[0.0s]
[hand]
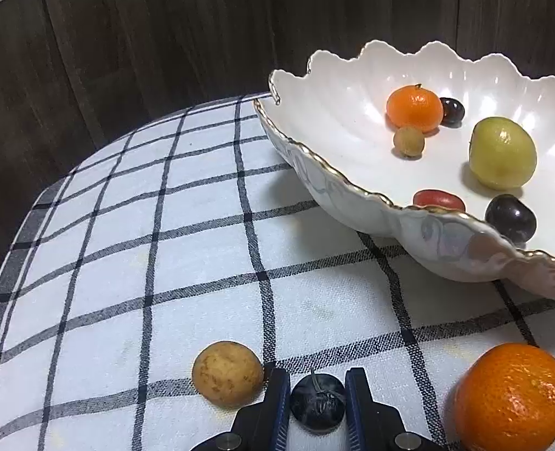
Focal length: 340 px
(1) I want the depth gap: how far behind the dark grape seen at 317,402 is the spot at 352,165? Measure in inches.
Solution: 4.6
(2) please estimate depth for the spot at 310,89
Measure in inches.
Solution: 9.4
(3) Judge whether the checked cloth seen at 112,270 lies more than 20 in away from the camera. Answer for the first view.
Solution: No
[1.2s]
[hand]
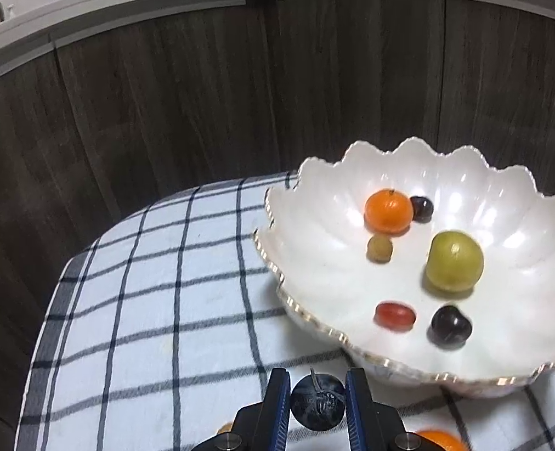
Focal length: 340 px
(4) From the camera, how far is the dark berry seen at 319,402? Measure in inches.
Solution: 4.1
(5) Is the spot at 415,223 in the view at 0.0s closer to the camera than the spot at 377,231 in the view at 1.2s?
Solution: Yes
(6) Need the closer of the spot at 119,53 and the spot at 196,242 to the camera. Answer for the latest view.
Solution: spot at 196,242
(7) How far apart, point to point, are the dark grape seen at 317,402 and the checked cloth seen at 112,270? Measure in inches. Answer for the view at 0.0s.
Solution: 5.9
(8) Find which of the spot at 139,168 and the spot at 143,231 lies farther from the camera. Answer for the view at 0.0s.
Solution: spot at 139,168
